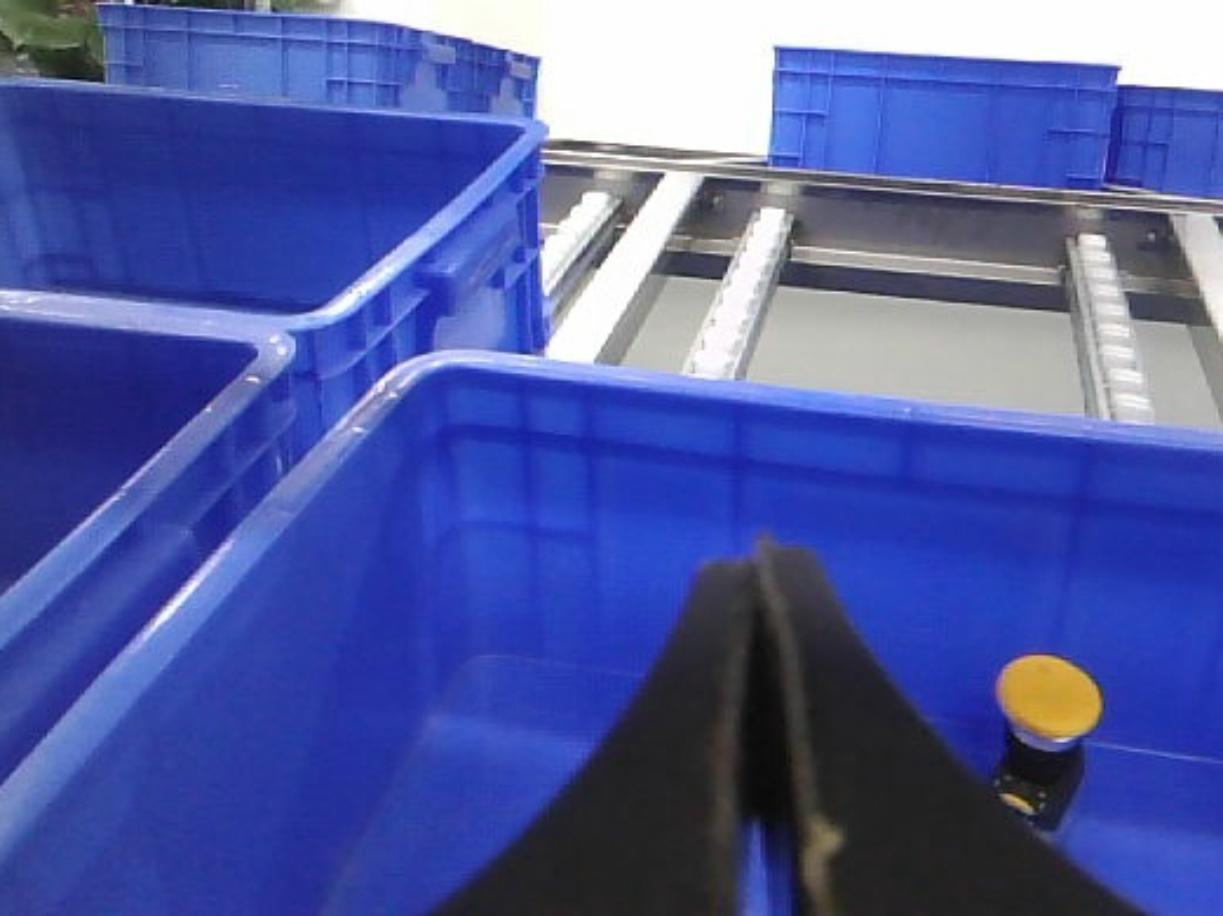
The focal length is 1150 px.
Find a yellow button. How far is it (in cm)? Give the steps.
Position in the image: (1048, 694)
Edges: (998, 698), (1102, 698)
Size in pixels = 1102 − 998 = 104 px
Real size ≈ 3.8 cm
Distance from the camera = focal length × real size / size in pixels = 1150 × 3.8 / 104 = 42.0 cm
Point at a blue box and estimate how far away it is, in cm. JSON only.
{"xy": [322, 59], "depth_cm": 152.1}
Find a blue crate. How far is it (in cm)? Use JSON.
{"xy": [374, 233], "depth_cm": 82.4}
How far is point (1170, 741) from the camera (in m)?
0.493
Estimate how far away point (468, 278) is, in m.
0.638
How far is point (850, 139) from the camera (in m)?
1.391
